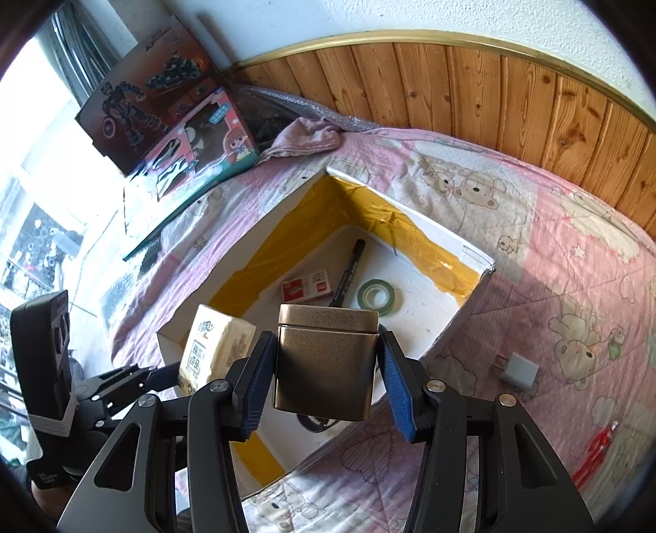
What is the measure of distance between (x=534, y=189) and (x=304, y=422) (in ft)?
1.628

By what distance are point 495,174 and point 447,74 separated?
7.50 inches

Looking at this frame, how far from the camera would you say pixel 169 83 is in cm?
46.0

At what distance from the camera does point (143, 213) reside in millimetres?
552

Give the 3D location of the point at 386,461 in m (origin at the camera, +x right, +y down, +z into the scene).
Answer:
(0.070, 0.213, 0.220)

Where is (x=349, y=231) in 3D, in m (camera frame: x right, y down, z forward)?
(0.037, -0.060, 0.374)

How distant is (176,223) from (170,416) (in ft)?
1.860

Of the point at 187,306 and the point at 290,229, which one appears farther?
the point at 290,229

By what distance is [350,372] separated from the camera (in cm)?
10.5

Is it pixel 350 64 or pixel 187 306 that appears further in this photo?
pixel 350 64

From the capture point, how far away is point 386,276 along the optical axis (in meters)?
0.329

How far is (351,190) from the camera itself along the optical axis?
28.5cm

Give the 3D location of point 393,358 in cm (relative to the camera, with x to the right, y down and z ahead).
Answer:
(2.8, 3.4, 9.5)

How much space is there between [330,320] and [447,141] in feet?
1.458

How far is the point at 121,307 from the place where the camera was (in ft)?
1.655

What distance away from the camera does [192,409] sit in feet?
0.204

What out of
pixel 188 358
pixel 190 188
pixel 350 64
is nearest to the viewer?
pixel 188 358

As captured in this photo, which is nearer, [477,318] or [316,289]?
[477,318]

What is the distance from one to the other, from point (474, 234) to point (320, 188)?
22.4cm

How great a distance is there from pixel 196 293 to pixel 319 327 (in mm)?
223

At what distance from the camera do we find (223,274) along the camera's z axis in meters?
0.290

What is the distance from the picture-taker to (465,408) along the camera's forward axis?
63mm

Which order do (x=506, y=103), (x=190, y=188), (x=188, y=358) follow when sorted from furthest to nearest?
(x=190, y=188)
(x=506, y=103)
(x=188, y=358)
